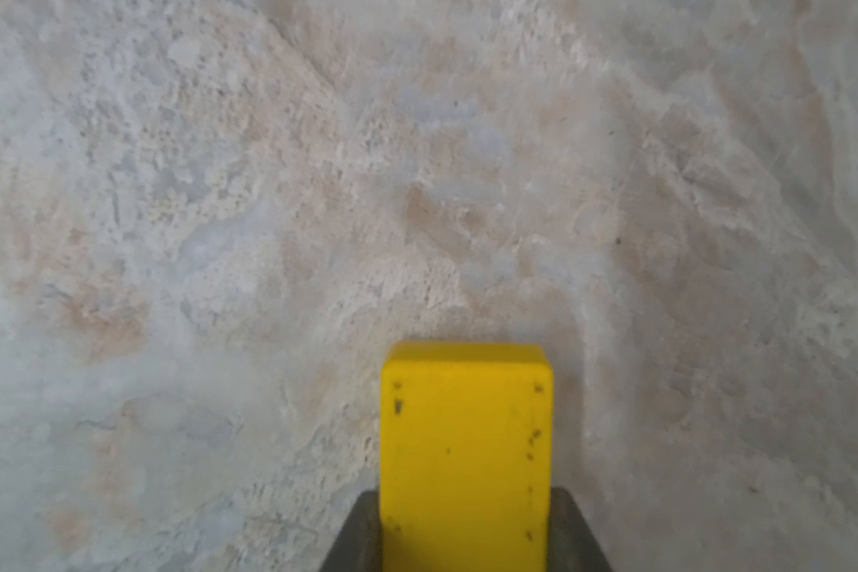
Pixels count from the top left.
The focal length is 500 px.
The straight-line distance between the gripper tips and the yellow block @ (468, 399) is 28 mm.
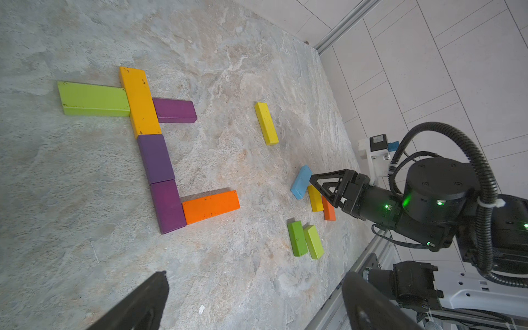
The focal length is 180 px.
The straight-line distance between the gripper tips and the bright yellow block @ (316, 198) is 363 mm.
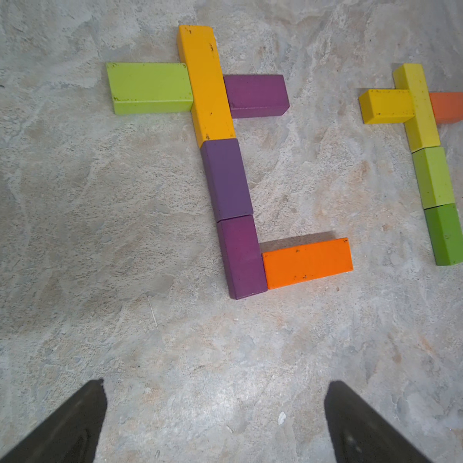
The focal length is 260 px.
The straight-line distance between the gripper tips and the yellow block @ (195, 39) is 230 mm.
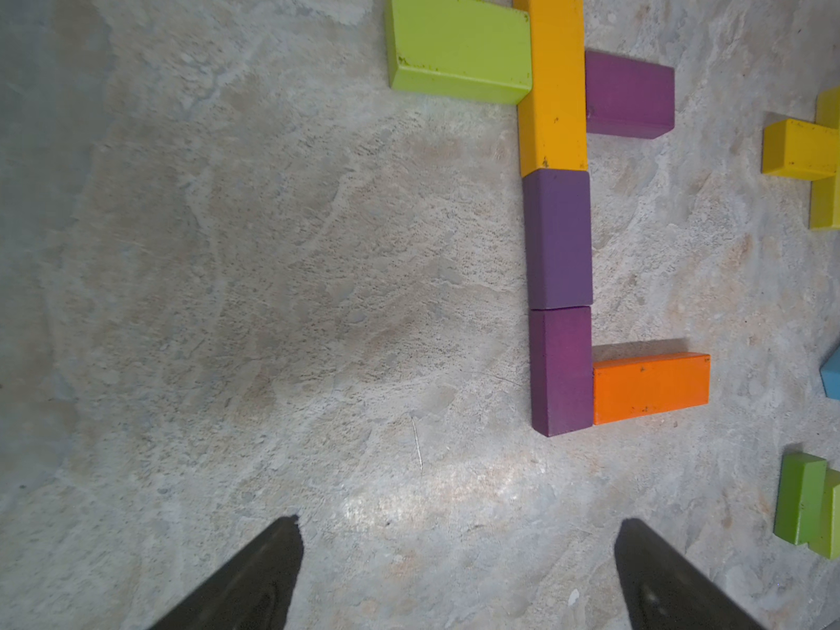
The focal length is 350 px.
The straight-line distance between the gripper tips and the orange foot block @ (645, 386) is 139 mm.
